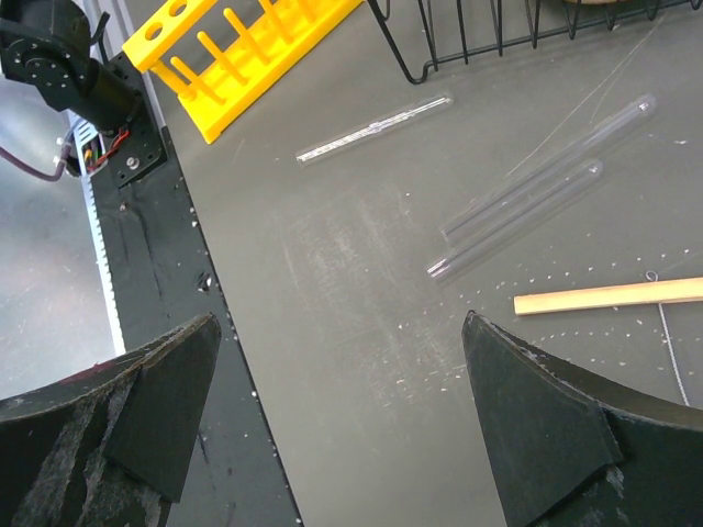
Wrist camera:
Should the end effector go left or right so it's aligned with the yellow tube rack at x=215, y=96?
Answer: left
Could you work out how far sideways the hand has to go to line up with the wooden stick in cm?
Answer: right 21.0 cm
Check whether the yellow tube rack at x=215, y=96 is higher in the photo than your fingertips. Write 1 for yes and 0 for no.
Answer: 1
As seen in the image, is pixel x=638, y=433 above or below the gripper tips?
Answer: below
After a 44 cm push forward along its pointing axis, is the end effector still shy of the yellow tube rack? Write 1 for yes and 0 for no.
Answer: 0
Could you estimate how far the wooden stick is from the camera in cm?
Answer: ~26.2 cm
